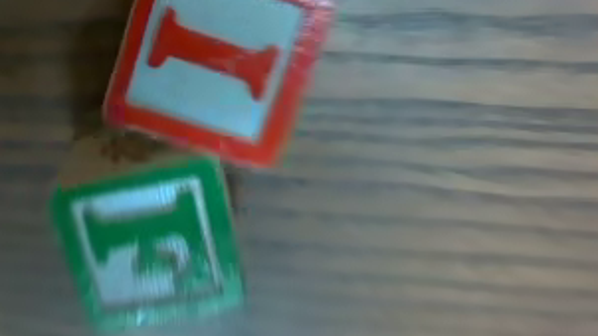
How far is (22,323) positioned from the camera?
142 mm

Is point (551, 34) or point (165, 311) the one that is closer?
point (165, 311)

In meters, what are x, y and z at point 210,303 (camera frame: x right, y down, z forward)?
(-0.016, 0.024, 0.113)

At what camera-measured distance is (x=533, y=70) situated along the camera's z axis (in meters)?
0.14

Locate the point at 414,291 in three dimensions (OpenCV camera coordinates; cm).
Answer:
(2.6, 2.9, 15.5)

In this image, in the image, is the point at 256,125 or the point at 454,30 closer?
the point at 256,125

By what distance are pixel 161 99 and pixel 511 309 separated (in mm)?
103

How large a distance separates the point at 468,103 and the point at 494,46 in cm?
1.2

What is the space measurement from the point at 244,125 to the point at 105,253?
0.107ft

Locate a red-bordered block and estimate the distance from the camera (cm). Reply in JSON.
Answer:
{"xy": [218, 50], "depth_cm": 9.9}

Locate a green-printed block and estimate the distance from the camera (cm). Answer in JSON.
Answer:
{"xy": [145, 244], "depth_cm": 10.7}

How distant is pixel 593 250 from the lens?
159 mm

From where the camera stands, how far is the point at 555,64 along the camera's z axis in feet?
0.47

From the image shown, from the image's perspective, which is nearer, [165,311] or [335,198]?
[165,311]

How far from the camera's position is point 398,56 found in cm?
13.6

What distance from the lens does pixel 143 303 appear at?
0.365 ft

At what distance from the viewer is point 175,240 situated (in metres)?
0.11

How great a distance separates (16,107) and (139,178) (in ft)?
0.14

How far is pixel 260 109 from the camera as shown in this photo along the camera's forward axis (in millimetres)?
103
